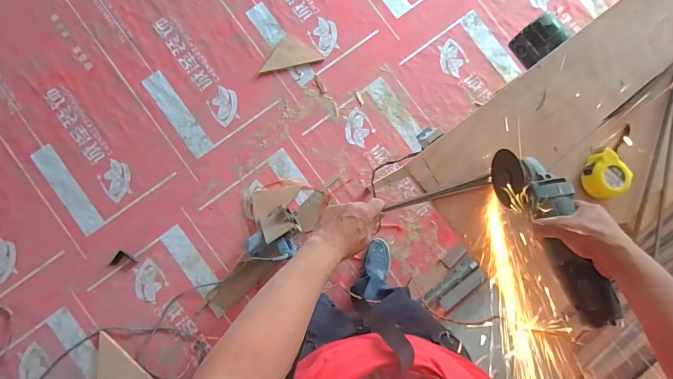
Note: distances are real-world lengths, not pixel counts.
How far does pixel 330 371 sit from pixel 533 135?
1.716 feet

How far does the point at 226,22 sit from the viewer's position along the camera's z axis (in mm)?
1418

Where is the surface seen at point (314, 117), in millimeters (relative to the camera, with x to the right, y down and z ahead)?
(-90, -291, 1448)

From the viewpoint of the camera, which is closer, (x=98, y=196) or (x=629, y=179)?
(x=629, y=179)

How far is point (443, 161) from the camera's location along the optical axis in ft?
2.059

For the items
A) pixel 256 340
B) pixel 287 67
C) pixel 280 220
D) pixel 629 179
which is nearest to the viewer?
pixel 256 340

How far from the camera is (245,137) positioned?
56.07 inches

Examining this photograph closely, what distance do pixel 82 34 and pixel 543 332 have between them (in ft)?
5.601

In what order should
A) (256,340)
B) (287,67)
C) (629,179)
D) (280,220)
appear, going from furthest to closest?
(287,67), (280,220), (629,179), (256,340)

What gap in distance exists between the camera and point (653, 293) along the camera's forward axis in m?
0.378

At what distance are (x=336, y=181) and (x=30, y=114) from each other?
1170mm

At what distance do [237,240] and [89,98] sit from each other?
77.6 cm

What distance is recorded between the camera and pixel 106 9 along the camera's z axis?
136.1 centimetres

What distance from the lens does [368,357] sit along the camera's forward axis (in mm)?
416

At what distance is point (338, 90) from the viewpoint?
57.10 inches

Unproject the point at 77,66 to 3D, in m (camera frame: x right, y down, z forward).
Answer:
(-0.978, -0.464, 1.362)

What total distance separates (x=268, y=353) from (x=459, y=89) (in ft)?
4.592

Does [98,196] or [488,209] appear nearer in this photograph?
[488,209]

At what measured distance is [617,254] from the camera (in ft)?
1.396

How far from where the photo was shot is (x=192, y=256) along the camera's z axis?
1402 millimetres

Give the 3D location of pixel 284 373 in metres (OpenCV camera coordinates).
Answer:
(-0.054, 0.189, 0.370)

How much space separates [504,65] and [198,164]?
4.272 ft
